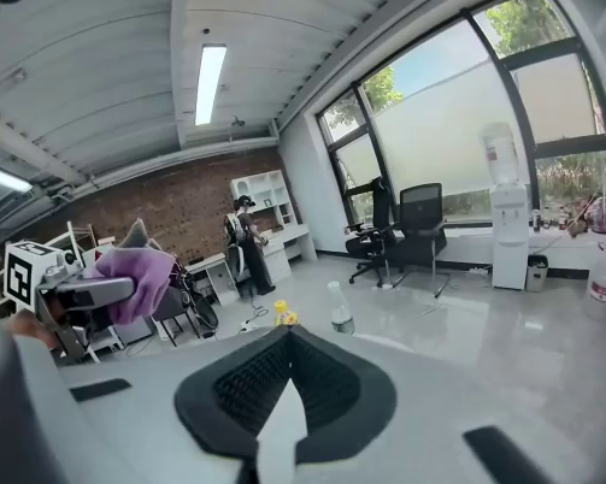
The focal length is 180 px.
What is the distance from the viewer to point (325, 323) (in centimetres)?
173.4

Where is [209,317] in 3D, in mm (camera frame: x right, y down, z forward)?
(-1197, 981, 2079)

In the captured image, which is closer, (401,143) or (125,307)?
(125,307)

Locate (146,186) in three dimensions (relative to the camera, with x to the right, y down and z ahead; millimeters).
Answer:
(-2772, -994, 2511)

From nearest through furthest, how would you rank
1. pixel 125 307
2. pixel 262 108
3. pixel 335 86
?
1. pixel 125 307
2. pixel 335 86
3. pixel 262 108

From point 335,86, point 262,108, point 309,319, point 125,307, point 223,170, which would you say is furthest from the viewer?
point 223,170

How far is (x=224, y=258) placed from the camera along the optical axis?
109.93 inches

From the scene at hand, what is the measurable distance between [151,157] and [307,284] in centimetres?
363.2

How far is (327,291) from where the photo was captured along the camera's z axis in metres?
2.323

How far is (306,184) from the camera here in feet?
11.423

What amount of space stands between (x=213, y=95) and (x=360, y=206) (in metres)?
2.717

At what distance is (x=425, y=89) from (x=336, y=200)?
2115mm

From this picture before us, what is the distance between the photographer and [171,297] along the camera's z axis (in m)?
1.672

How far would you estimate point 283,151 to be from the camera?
3.664m

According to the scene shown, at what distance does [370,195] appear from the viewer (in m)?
2.873

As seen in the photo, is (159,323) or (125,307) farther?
(159,323)

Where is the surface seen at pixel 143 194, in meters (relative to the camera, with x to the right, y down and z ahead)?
(-2.797, -0.836, 2.497)

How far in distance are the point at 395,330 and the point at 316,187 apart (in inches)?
104.73

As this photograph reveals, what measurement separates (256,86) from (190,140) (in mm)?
1638

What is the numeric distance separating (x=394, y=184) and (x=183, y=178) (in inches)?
139.45

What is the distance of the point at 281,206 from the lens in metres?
3.723

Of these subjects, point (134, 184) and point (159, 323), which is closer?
point (159, 323)

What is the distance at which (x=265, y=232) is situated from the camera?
11.587 feet
